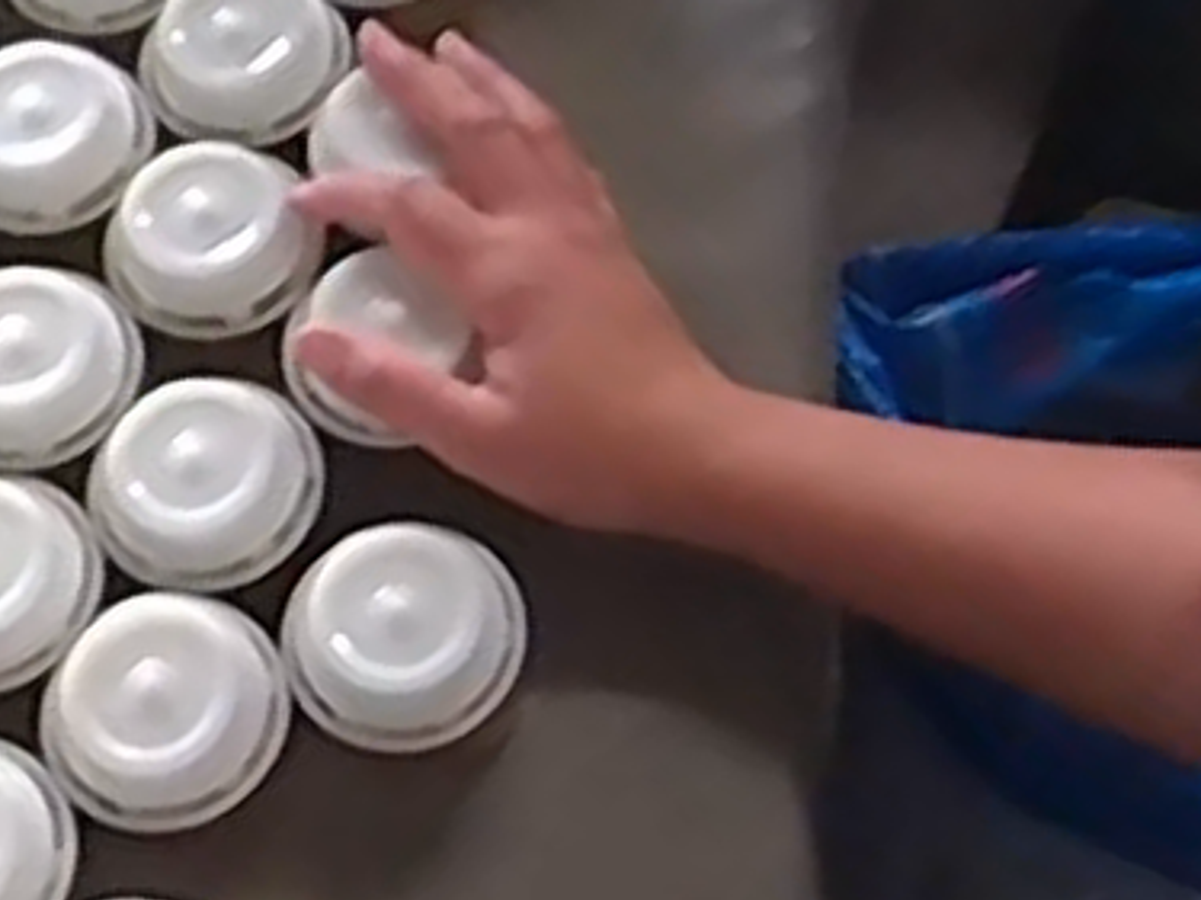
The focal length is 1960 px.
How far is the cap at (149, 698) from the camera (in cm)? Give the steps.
Edge pixels: (39, 712), (291, 712)
Actual size ≈ 6.9 cm
Size in pixels = 291 − 39 = 252 px
Distance = focal length × actual size / size in pixels = 1960 × 6.9 / 252 = 53.7 cm
